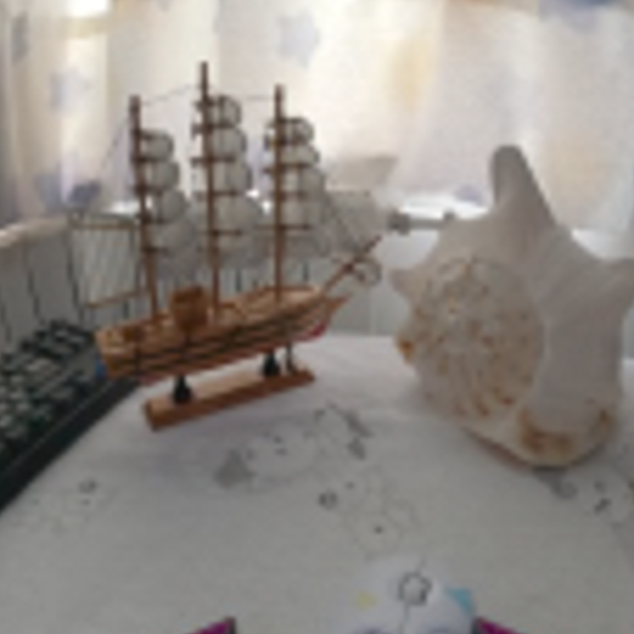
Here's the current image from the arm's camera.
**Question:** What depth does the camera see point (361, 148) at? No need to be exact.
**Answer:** 63 cm

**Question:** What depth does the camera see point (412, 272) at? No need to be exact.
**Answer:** 36 cm

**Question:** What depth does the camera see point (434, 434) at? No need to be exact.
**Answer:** 32 cm

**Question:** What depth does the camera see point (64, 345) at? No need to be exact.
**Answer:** 39 cm

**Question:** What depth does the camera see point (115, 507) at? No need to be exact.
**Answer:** 26 cm

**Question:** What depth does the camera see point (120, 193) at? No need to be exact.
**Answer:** 62 cm

